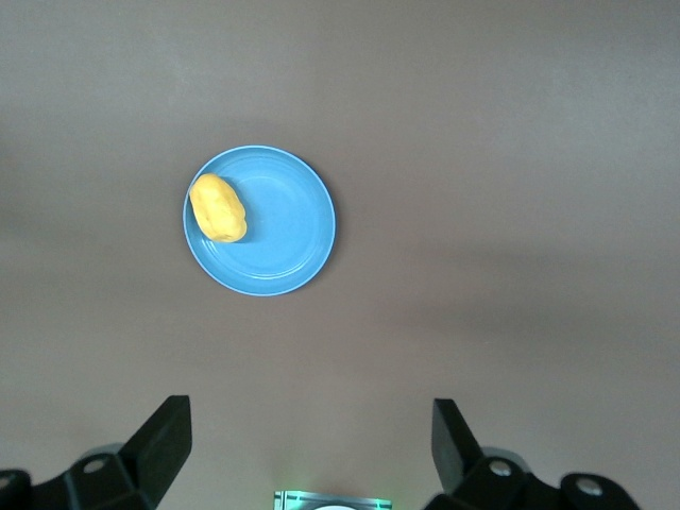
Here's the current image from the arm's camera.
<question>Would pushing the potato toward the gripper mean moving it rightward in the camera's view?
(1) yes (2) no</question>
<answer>(1)</answer>
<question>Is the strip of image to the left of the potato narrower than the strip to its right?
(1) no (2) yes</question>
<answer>(2)</answer>
